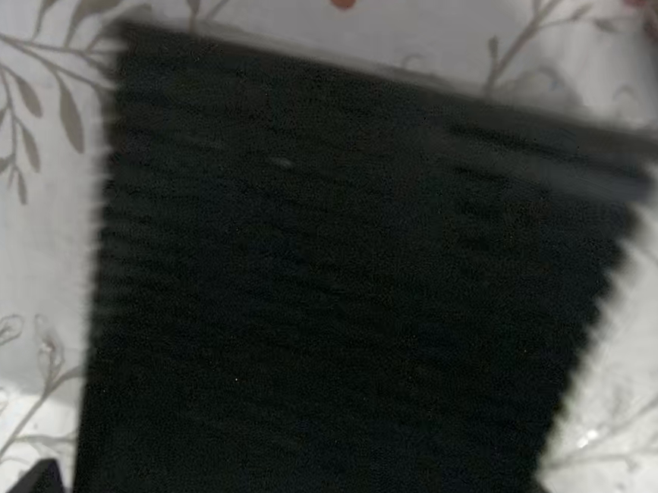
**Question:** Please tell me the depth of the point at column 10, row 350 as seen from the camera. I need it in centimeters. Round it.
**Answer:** Roughly 11 cm.

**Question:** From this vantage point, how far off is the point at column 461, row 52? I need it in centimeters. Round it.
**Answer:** Roughly 8 cm.

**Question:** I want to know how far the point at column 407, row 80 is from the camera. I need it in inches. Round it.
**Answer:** Roughly 3 in.

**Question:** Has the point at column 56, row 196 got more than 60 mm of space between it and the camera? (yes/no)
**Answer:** Yes.

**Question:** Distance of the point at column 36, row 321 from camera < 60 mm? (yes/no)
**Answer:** No.

